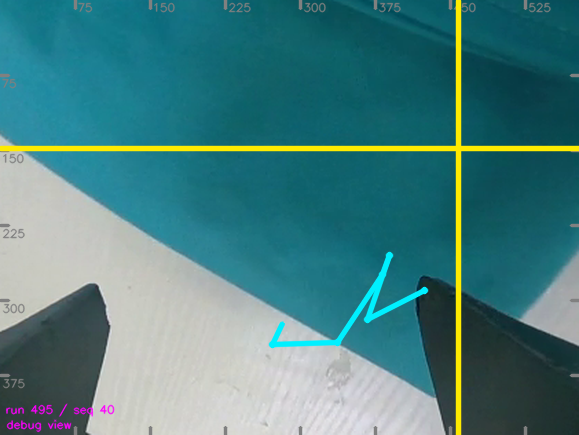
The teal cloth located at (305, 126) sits 0.059 metres from the gripper's fingertips.
